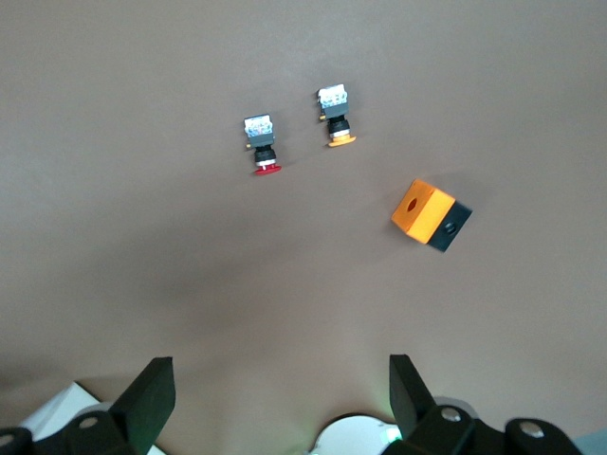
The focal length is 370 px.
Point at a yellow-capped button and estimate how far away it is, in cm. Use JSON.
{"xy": [336, 115], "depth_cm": 48.9}
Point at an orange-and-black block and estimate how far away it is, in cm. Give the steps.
Location: (431, 215)
Edges: (403, 198), (456, 234)
Span in the image = √((456 − 403)² + (234 − 198)²) = 64 px
Actual span ≈ 9.3 cm
Depth = focal length × actual span / span in the image = 370 × 9.3 / 64 = 53.8 cm
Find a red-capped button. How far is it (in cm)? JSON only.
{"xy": [263, 144], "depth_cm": 49.1}
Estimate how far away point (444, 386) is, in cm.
68.7
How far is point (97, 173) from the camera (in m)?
0.511
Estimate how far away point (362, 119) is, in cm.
52.0
